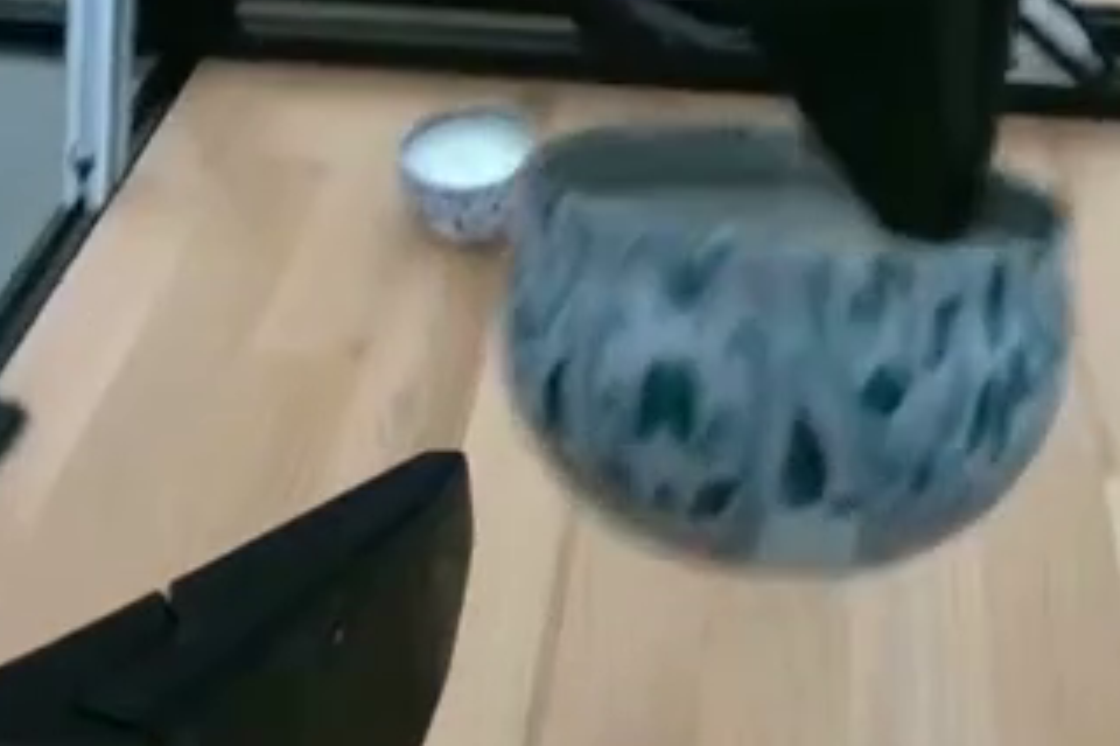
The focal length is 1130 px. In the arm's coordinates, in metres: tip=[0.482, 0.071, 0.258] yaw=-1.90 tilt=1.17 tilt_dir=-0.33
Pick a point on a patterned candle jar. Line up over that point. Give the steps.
Patterned candle jar: pixel (792, 369)
Where the gripper would land: (825, 493)
Gap right in the image ≈ -0.004 m
Gap up in the image ≈ 0.002 m
Image right, in the arm's axes = (cos(yaw), sin(yaw)) = (cos(-1.90), sin(-1.90)) = (-0.323, -0.946)
Image up, in the arm's axes = (-sin(yaw), cos(yaw)) = (0.946, -0.323)
Move = gap right × image right + gap up × image up = -0.004 × (-0.323, -0.946) + 0.002 × (0.946, -0.323) = (0.003, 0.003) m
New position = tip + move = (0.482, 0.071) + (0.003, 0.003) = (0.485, 0.074) m
Length of the move = √(0.003² + 0.003²) = 0.004 m
Already lined up (within 0.02 m)? 0.004 < 0.02, so yes
